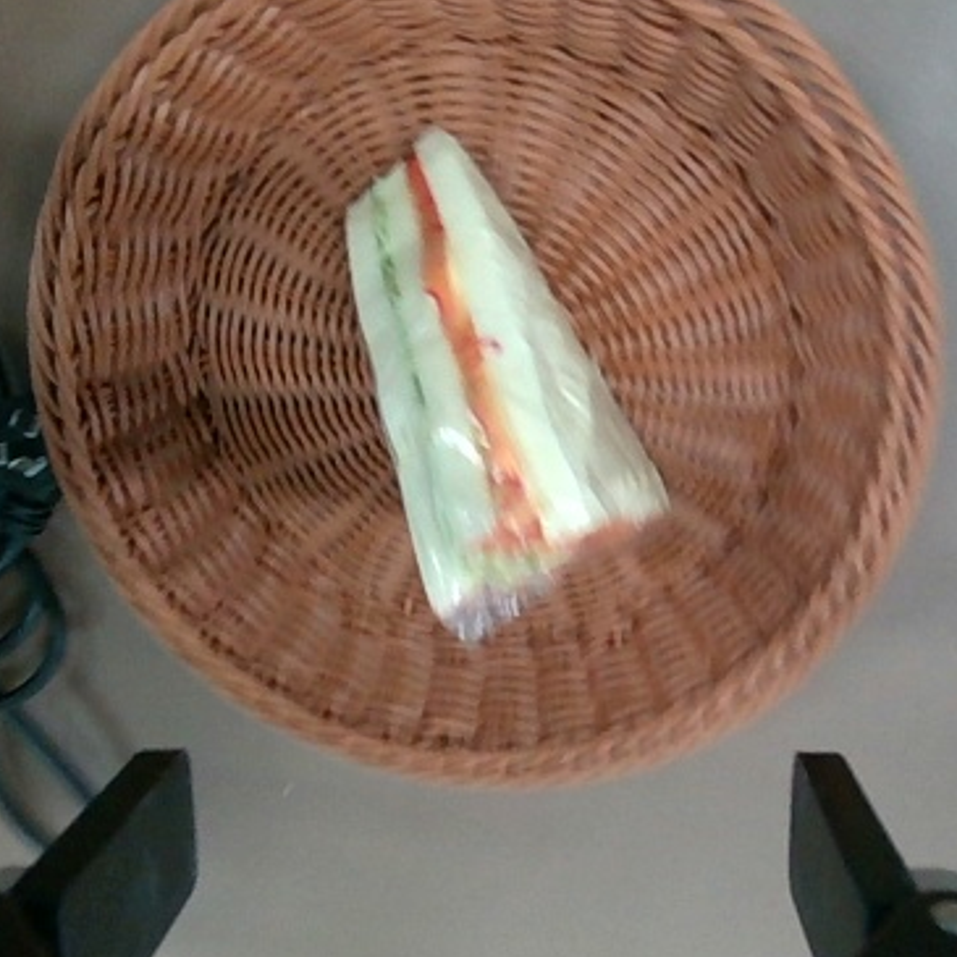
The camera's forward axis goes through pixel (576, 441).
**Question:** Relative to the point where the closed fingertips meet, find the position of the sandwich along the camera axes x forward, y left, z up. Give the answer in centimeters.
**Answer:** (11.6, 1.0, 6.7)

